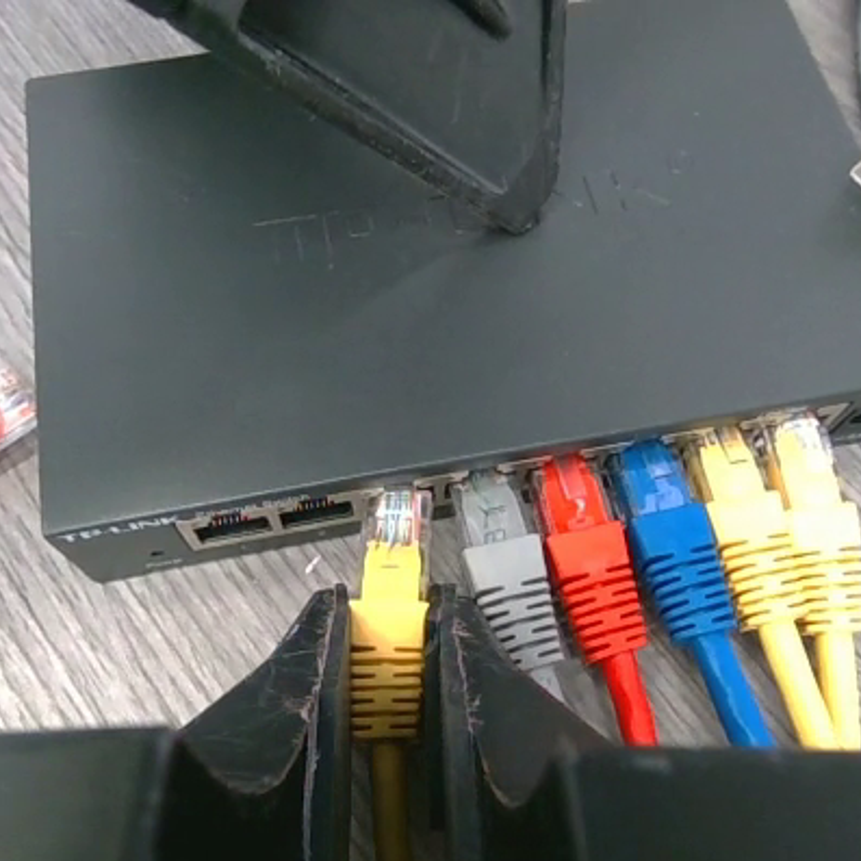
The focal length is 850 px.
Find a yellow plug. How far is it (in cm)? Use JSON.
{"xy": [747, 515], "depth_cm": 14.1}
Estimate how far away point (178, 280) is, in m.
0.147
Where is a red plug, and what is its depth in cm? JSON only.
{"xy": [588, 551], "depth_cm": 13.8}
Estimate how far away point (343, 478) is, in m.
0.134
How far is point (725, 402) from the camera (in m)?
0.141
